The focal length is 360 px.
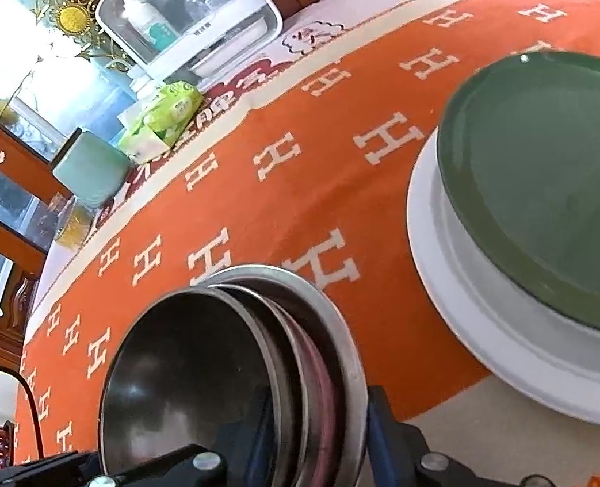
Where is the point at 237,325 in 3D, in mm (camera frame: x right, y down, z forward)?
(-26, 33, 141)

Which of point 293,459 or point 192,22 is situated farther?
point 192,22

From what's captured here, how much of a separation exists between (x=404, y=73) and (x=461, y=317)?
251mm

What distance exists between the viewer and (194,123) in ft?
1.696

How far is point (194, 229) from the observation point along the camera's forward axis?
1.066 feet

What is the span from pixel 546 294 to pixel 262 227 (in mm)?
205

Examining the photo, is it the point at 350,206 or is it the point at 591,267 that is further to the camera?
the point at 350,206

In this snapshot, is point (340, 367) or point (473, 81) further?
point (473, 81)

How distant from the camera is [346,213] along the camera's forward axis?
0.757ft

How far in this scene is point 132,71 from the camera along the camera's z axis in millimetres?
614

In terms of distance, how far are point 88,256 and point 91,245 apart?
0.077ft

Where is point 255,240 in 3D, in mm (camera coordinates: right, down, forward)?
(-33, -3, 265)

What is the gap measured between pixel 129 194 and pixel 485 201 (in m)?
0.520

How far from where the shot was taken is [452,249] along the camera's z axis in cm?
15.6

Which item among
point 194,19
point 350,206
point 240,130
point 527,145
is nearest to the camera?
point 527,145

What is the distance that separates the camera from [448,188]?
0.148 meters

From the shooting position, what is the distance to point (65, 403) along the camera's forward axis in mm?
312

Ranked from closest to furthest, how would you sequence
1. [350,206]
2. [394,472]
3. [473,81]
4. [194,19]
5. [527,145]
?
1. [394,472]
2. [527,145]
3. [473,81]
4. [350,206]
5. [194,19]

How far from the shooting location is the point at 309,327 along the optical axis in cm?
12.7

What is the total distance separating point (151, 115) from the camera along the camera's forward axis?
484 millimetres

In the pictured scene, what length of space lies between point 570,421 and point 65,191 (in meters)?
0.974

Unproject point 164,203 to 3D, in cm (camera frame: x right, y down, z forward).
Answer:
(-16.3, -5.3, 40.2)

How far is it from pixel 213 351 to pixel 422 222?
0.121m
